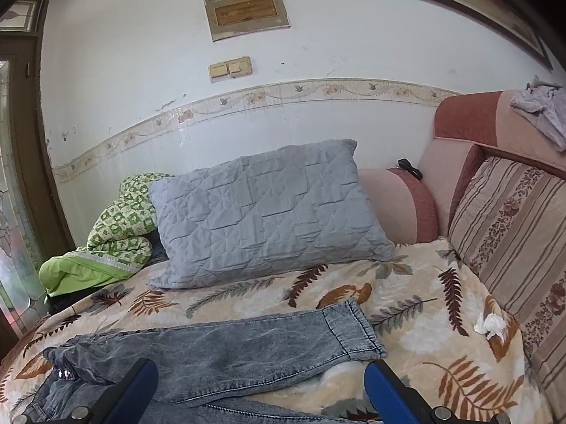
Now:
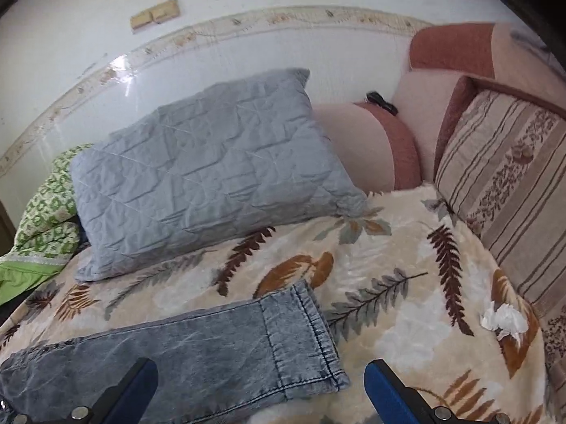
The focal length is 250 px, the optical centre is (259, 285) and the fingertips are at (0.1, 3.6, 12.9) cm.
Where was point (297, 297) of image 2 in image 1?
[349, 308]
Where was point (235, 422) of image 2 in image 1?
[314, 376]
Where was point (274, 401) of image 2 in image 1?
[342, 360]
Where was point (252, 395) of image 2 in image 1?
[325, 359]
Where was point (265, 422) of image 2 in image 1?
[336, 373]
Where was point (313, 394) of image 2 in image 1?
[366, 357]
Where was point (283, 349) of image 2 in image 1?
[343, 335]
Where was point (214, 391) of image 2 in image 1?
[296, 359]
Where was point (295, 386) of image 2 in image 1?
[355, 352]
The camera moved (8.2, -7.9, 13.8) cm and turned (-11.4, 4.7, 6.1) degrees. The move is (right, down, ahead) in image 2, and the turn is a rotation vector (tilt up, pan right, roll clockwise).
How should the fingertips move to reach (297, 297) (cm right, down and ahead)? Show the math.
In image 1: (349, 308)
Lens distortion: small
With the camera's turn undone = (349, 308) rotated by (11.4, -4.7, -6.1) degrees = (326, 250)
Parallax in y = 250 - 297 = -47 px
Pixels from centre = 250 - 285 = -35 px
Depth = (focal length × move down - pixels from centre × move ahead) / parallax = (250 × (-7.9) - (-35) × 13.8) / (-47) = (-1975 - (-483)) / (-47) = -1492 / (-47) = 31.7 cm
Right of the camera ≈ 5.0 cm
Down from the camera ≈ 1.6 cm
From the fingertips = (right, down, depth) - fingertips = (5.0, 1.6, 31.7) - (0.1, 3.6, 12.9) = (4.9, -2.0, 18.8) cm
Would the fingertips close on that exact spot? no
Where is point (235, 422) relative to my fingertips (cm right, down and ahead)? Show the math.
In image 1: (314, 376)
Lens distortion: noticeable, but triangulation still works here
With the camera's turn undone = (314, 376) rotated by (11.4, -4.7, -6.1) degrees = (297, 317)
Parallax in y = 317 - 422 = -105 px
Pixels from centre = 317 - 285 = 32 px
Depth = (focal length × move down - pixels from centre × move ahead) / parallax = (250 × (-7.9) - 32 × 13.8) / (-105) = (-1975 - 441.6) / (-105) = -2416.6 / (-105) = 23.0 cm
Right of the camera ≈ -2.5 cm
Down from the camera ≈ 14.1 cm
From the fingertips = (right, down, depth) - fingertips = (-2.5, 14.1, 23.0) - (0.1, 3.6, 12.9) = (-2.6, 10.5, 10.1) cm
Would the fingertips close on that exact spot? no
